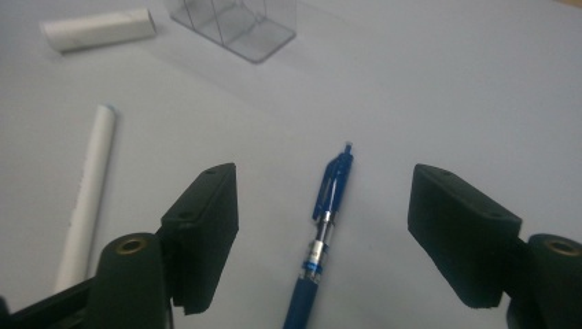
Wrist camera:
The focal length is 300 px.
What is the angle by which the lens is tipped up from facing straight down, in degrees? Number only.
33

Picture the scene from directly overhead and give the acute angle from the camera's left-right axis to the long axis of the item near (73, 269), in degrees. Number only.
80

